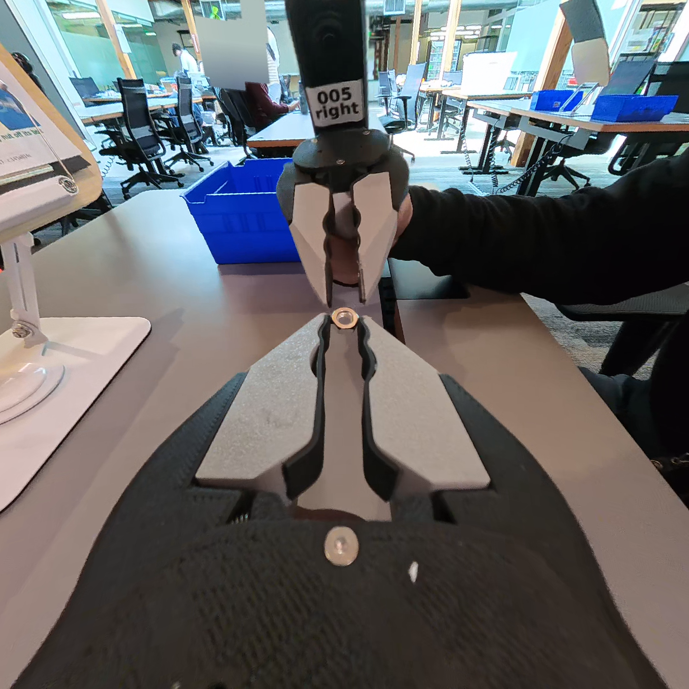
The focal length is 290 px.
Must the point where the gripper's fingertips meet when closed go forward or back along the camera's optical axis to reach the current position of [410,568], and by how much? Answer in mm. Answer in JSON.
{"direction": "back", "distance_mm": 105}

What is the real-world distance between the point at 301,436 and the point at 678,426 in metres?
0.412

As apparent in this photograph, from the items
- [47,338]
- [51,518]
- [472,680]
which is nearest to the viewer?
[472,680]

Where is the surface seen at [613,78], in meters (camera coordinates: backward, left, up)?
(-2.238, -2.079, 2.060)

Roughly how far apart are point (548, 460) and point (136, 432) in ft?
1.051

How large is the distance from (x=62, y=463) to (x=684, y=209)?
23.76 inches

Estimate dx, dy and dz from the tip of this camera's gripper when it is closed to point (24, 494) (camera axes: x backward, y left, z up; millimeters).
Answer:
(-51, 225, -120)

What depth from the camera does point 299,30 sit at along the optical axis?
165 mm

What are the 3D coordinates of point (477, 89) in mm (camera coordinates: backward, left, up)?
(-3735, -1718, 3294)

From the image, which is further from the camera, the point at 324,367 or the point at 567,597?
the point at 324,367

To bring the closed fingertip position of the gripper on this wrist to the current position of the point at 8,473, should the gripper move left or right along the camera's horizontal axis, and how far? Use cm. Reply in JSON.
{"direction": "left", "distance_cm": 24.4}

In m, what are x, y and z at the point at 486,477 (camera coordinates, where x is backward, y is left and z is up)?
(-0.064, -0.032, -0.030)

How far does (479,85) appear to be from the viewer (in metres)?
3.715

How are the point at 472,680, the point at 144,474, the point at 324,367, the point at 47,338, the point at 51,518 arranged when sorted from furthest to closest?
the point at 47,338 > the point at 51,518 > the point at 324,367 > the point at 144,474 > the point at 472,680

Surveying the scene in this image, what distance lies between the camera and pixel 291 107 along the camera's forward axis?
311.2 centimetres

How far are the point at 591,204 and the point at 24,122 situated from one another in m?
0.546

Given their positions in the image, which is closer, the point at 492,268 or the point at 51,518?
the point at 51,518

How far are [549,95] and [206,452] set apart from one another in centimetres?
311.3

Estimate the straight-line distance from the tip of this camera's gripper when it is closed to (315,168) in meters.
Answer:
0.123

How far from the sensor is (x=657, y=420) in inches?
12.44

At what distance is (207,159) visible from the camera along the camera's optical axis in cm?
404.4

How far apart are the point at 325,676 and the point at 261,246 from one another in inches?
17.55

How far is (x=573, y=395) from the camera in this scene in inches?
9.95

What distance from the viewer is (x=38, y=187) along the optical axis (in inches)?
8.35

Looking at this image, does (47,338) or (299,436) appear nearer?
(299,436)

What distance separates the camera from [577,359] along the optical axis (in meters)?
1.298

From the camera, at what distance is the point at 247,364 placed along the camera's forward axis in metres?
0.290
